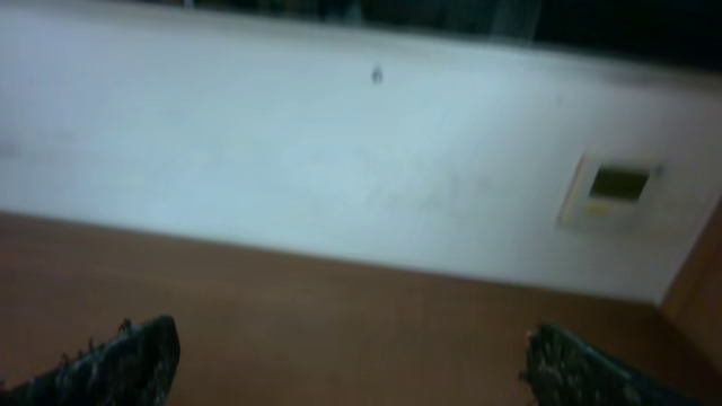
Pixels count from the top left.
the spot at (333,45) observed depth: 21.2 inches.
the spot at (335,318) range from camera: 21.6 inches.
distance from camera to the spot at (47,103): 24.0 inches.
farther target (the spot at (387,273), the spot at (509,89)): The spot at (387,273).
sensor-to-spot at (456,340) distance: 21.1 inches.
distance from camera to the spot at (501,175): 23.8 inches.
